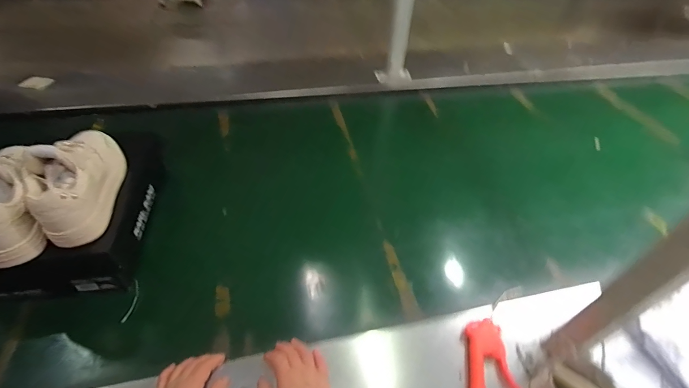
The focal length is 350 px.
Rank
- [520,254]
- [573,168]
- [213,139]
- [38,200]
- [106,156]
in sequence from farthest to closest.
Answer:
[573,168] → [213,139] → [520,254] → [106,156] → [38,200]

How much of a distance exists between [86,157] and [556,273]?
32.83 inches

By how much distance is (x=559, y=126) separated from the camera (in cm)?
101.8

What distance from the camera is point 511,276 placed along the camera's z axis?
66.3 centimetres

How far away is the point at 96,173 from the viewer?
545 millimetres

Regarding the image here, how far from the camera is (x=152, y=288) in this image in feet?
2.144

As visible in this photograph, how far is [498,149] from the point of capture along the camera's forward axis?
3.331ft

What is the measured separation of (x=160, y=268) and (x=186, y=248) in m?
0.068

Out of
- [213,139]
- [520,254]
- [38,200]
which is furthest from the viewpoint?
[213,139]

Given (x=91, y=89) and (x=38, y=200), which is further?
(x=91, y=89)

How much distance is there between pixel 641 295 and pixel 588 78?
1074 millimetres

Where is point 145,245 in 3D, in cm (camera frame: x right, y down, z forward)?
(-38.8, 10.0, 67.5)

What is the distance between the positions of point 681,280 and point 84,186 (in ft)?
2.464

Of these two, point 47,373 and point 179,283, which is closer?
point 47,373

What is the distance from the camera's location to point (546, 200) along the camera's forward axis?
843 mm

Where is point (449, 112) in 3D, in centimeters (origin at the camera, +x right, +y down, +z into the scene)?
(32.5, -25.0, 106.8)

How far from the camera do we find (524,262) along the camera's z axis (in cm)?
67.4

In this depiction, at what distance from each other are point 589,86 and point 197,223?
1233 millimetres

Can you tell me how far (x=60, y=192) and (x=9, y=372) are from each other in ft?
0.898

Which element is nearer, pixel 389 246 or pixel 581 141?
pixel 389 246

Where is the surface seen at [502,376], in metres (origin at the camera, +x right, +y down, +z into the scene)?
(0.235, 0.271, 0.515)

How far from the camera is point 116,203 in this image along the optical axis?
0.569 metres

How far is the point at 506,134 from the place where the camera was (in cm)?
102.4
